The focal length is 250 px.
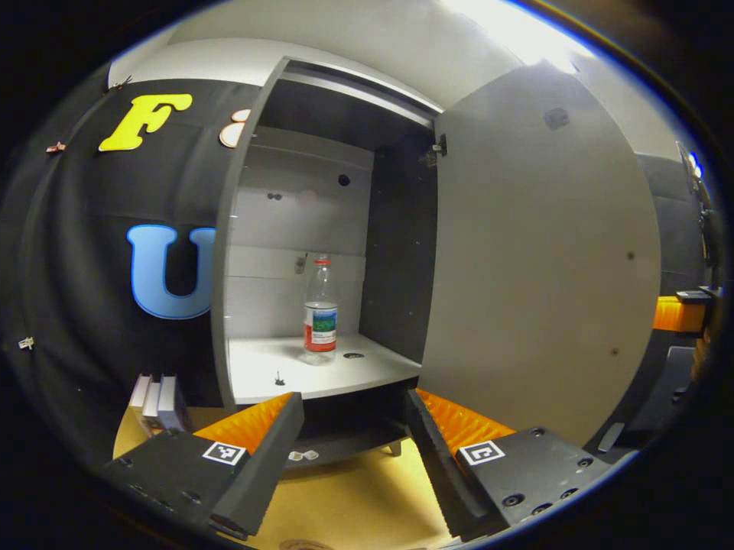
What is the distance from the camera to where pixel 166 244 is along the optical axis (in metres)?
0.517

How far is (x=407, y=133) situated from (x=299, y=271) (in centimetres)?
47.8

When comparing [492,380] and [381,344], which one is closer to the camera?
[492,380]

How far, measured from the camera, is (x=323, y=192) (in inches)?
24.65

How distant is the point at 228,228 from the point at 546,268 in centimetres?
40.7

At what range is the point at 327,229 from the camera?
637mm

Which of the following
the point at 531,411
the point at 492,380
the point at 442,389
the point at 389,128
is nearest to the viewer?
the point at 531,411

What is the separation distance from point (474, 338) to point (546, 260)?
184 millimetres

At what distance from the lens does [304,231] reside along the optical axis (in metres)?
0.601

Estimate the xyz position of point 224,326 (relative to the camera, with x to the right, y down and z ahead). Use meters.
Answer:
(-0.162, 0.067, 0.240)

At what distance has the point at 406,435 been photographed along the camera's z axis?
43.0 centimetres

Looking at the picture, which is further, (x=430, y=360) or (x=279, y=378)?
(x=430, y=360)

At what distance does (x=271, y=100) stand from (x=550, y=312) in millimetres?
648

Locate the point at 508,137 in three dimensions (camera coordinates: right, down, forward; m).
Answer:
(0.244, -0.265, 0.302)

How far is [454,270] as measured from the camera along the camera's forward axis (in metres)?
0.413

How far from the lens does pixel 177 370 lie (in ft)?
1.742

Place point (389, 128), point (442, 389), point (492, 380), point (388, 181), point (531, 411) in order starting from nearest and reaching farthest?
1. point (531, 411)
2. point (492, 380)
3. point (442, 389)
4. point (389, 128)
5. point (388, 181)

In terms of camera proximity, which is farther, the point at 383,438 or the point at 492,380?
the point at 383,438

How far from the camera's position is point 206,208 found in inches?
23.28

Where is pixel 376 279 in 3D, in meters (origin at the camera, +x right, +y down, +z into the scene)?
(0.025, 0.012, 0.636)

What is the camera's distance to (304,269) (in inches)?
23.67

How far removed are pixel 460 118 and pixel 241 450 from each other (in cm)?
59.7

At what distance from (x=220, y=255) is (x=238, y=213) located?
0.339 meters
